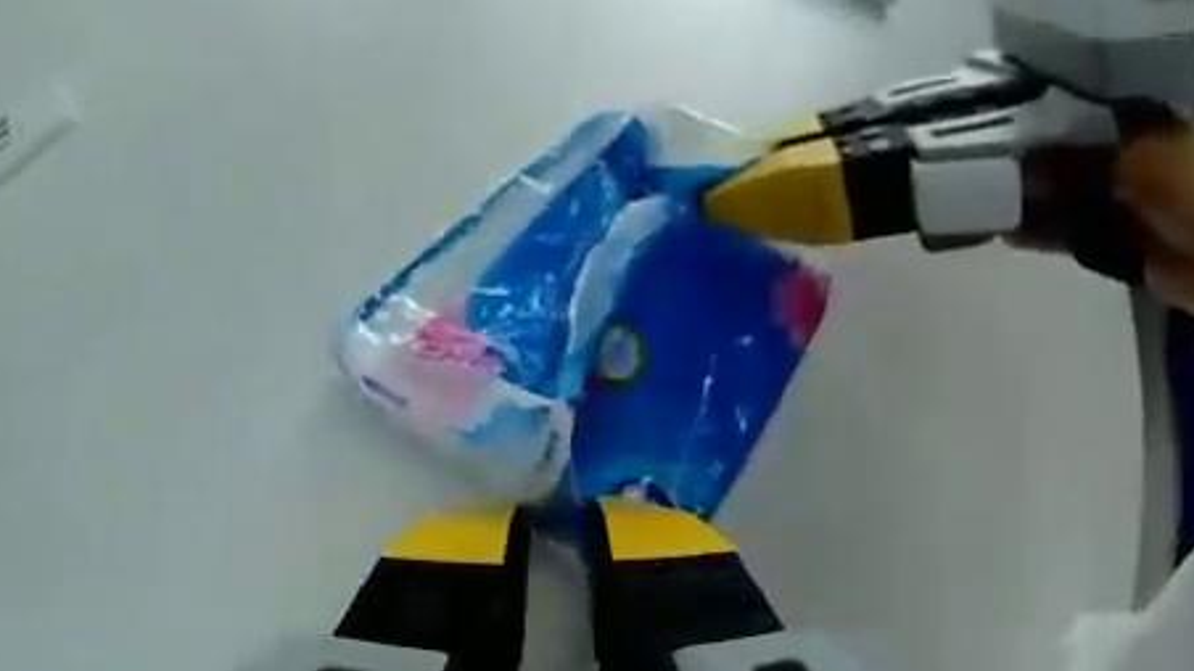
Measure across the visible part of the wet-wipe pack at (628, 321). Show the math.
Real size ≈ 10.3 cm
Endpoints: (478, 208), (763, 422)
Size in pixels = √((763 - 478)² + (422 - 208)²) = 356 px
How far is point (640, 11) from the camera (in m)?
0.29
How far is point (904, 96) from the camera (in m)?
0.16
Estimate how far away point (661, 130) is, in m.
0.19
